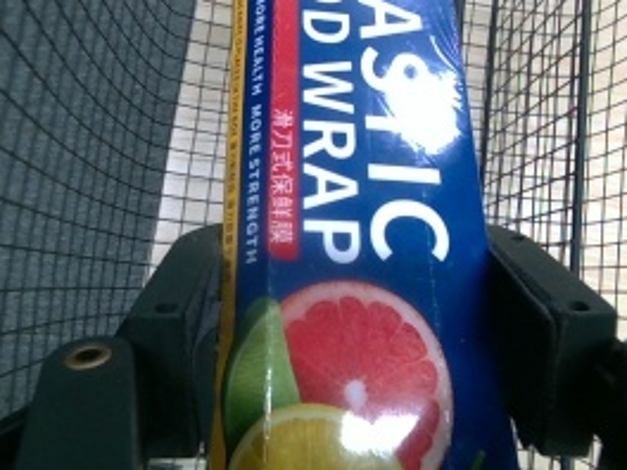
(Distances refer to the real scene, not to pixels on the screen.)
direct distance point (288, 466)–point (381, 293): 0.029 m
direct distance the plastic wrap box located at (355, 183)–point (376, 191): 0.004 m
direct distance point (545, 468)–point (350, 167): 0.310 m
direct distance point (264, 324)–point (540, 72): 0.343 m
